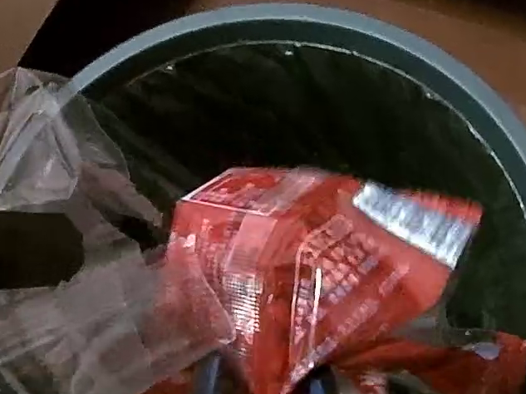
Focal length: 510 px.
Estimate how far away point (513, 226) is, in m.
0.201
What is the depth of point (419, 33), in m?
0.531
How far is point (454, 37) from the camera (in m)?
0.522
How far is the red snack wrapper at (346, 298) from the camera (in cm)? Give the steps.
Actual span ~ 5.8 cm
Endpoints: (230, 344), (461, 253)
Span in pixels = sqrt((461 - 230)**2 + (344 - 253)**2) = 248 px
Depth = focal length * actual span / span in pixels = 510 * 5.8 / 248 = 11.9 cm
